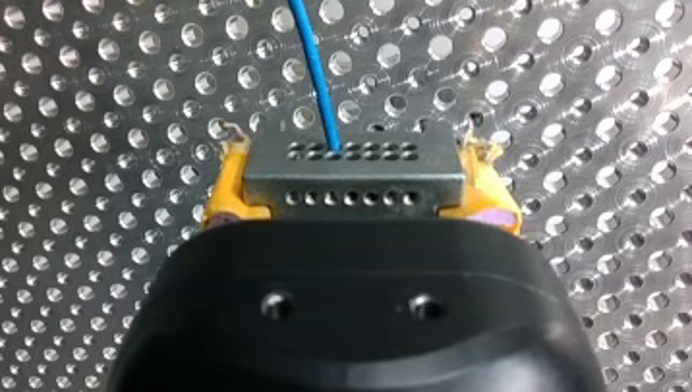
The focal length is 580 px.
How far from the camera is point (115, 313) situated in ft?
1.025

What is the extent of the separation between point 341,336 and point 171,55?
0.682 ft

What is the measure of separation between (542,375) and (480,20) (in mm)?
176

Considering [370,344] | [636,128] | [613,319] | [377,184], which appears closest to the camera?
[370,344]

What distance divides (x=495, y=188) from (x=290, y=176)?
0.151 ft

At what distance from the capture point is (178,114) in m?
0.259

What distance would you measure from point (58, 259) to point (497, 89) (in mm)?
237

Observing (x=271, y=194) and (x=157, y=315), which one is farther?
(x=271, y=194)

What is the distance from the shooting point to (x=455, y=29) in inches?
8.83

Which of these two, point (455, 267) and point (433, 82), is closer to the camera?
point (455, 267)

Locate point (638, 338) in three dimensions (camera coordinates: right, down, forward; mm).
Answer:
(131, 64, 262)

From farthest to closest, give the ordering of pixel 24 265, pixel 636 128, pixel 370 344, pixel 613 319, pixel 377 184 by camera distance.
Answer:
pixel 24 265 → pixel 613 319 → pixel 636 128 → pixel 377 184 → pixel 370 344

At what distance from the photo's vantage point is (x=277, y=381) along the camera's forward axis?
6.7 cm

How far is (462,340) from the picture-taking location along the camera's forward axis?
70mm

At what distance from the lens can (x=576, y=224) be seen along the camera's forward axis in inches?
9.70

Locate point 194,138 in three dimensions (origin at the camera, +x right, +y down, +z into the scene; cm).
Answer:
(-6.9, -2.6, 26.2)

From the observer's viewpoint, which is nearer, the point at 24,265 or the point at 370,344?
the point at 370,344

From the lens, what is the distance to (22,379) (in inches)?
13.65

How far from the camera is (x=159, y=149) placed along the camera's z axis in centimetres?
26.8

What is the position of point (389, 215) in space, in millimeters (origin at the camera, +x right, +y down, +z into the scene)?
(10, 4, 130)

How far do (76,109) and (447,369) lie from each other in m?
0.248

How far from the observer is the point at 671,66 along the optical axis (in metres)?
0.217
